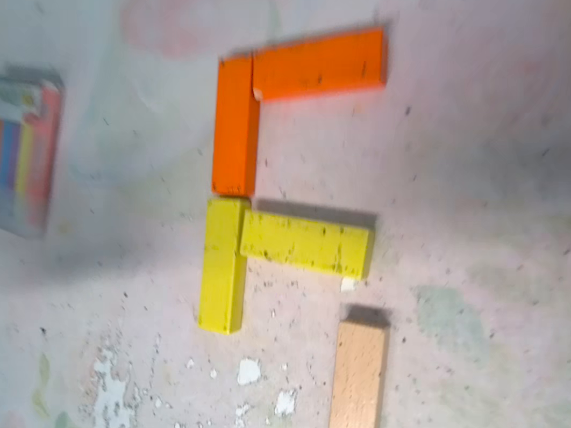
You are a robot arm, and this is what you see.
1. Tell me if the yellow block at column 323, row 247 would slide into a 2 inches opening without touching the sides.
yes
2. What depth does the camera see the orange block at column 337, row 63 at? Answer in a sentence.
The depth is 8.8 inches.
